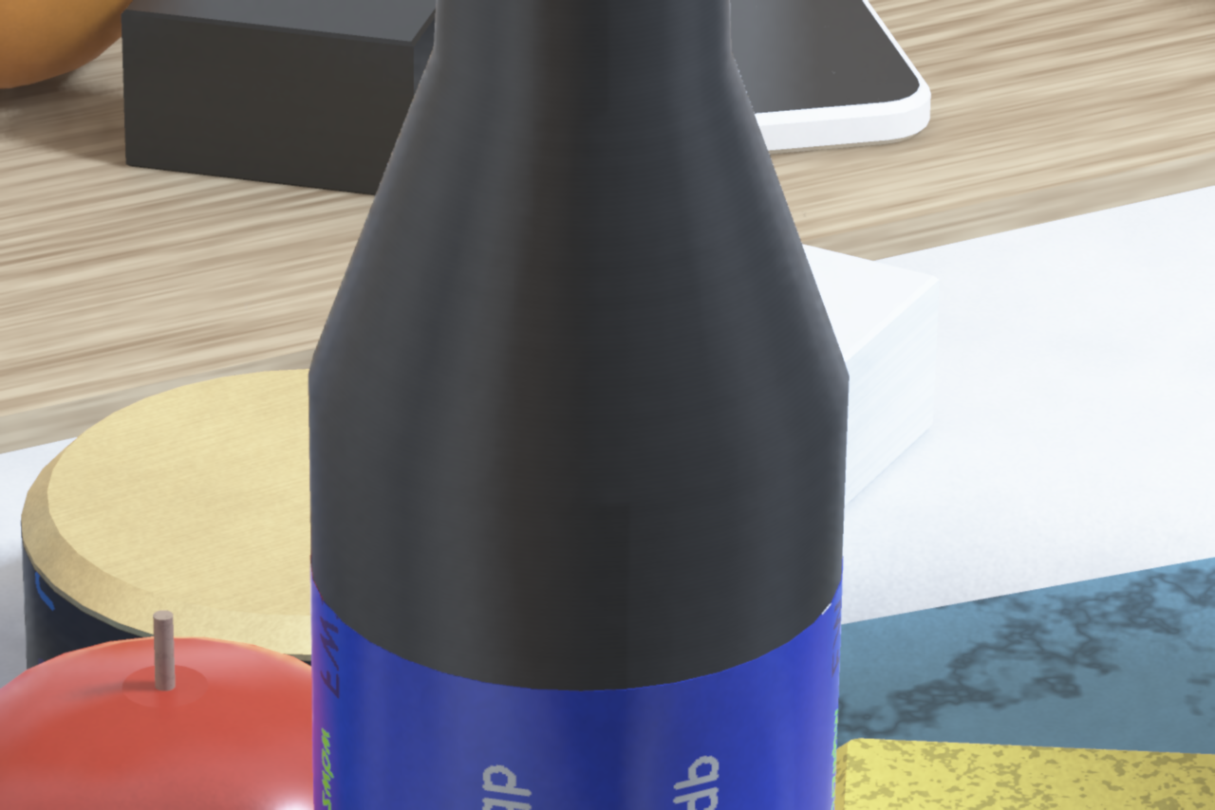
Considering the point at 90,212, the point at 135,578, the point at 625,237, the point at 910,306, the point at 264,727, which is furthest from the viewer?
the point at 90,212

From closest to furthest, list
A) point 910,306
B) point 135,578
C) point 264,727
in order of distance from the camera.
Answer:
point 264,727 → point 135,578 → point 910,306

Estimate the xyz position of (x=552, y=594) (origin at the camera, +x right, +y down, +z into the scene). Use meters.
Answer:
(-0.006, 0.020, 0.570)

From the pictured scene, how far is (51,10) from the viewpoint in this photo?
953 millimetres

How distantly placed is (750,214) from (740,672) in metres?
0.05

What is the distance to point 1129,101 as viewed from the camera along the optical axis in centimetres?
98.5

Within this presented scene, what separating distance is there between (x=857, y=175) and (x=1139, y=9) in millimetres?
97

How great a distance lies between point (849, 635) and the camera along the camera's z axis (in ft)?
2.69

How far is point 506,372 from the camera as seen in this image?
564 mm

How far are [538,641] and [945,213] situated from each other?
0.38m

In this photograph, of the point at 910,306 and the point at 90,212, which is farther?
the point at 90,212

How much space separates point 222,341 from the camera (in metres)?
0.89

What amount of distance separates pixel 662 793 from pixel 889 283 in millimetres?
293

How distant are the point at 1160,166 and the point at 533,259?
1.357 ft

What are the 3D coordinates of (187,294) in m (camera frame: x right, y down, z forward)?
(-0.071, -0.019, 0.908)

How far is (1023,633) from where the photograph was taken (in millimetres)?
821

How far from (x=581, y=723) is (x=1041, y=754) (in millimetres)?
155

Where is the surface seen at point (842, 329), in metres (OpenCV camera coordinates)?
(0.037, -0.012, 0.851)

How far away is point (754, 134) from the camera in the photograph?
1.884 ft

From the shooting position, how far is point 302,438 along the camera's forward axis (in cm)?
79.9

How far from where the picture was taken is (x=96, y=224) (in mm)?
932

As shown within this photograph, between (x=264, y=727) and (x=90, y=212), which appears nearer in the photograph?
(x=264, y=727)
